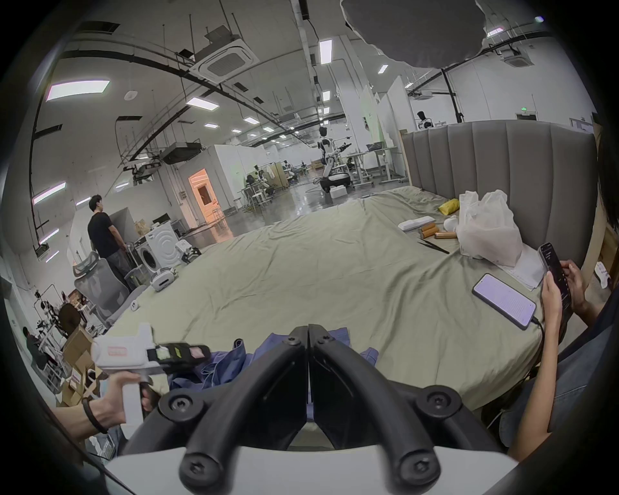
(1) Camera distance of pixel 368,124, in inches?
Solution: 141.2 in
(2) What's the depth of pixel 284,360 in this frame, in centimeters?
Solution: 7.0 cm
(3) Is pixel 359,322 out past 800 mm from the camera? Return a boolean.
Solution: false
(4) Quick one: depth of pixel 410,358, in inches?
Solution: 9.6 in
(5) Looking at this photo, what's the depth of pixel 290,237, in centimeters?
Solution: 90.2 cm
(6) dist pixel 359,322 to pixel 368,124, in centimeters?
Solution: 466.0 cm
